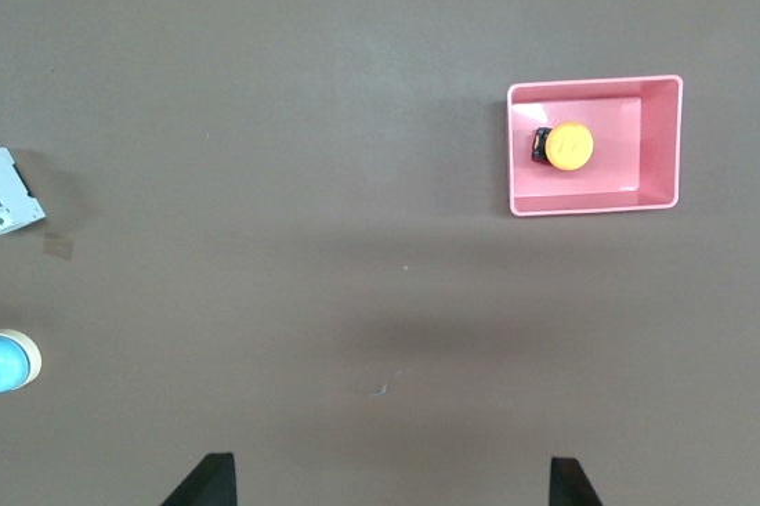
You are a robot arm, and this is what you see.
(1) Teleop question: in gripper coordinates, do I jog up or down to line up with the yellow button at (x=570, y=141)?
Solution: up
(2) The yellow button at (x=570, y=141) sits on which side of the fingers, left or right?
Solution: right
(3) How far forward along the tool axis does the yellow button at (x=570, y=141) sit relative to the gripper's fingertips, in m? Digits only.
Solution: 0.28
